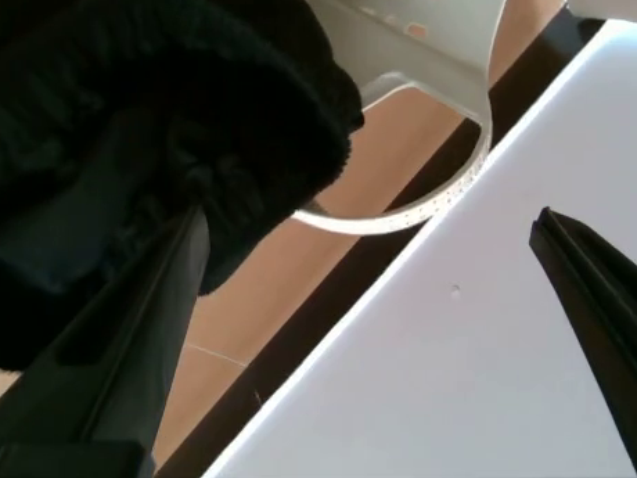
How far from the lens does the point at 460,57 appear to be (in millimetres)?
303

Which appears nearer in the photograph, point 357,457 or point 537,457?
point 537,457

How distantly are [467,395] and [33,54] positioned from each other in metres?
0.55

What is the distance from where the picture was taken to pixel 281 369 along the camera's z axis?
78.8cm

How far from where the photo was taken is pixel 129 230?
21.4 centimetres

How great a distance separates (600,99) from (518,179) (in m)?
0.15

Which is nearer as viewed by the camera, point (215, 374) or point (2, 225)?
point (2, 225)

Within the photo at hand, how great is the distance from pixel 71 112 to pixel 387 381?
0.55m

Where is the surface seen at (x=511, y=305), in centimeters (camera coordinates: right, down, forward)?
(24.8, 8.5, 56.1)

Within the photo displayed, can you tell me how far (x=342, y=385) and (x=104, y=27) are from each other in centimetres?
60.9

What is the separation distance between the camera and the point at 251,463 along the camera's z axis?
2.468 feet

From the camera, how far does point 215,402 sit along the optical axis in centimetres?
83.0

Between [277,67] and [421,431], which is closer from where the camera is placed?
[277,67]

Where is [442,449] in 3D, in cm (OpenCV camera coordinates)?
(15.4, 26.1, 54.3)

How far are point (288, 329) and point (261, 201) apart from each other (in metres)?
0.63

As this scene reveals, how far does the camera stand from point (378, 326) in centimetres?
69.3

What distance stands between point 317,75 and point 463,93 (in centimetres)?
14.3

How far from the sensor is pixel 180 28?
0.20m

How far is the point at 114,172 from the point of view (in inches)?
8.18

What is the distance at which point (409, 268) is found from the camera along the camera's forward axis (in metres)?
0.70

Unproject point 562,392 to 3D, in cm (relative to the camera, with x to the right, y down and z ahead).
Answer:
(27.0, 17.0, 47.7)

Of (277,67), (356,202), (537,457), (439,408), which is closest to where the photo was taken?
(277,67)

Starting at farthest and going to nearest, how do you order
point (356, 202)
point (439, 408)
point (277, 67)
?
point (356, 202), point (439, 408), point (277, 67)
